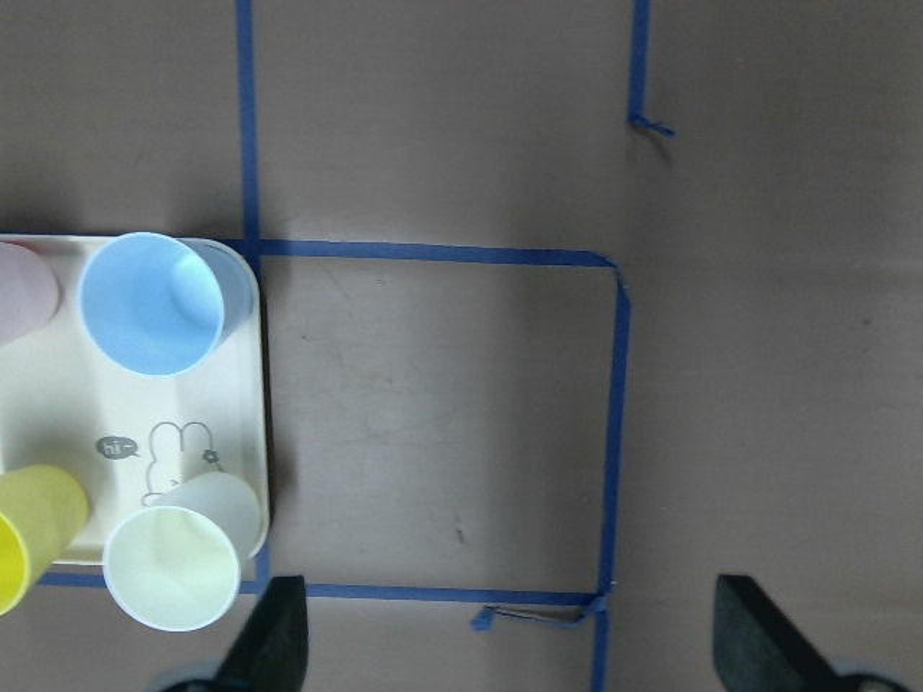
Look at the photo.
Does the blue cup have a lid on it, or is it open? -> The blue cup is open, with no lid on it.
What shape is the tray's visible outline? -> It looks like a rectangle with rounded corners.
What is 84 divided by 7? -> 84 divided by 7 is 12.
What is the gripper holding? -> Nothing
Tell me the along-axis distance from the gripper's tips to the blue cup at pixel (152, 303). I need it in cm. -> Looks like 25.9 centimetres.
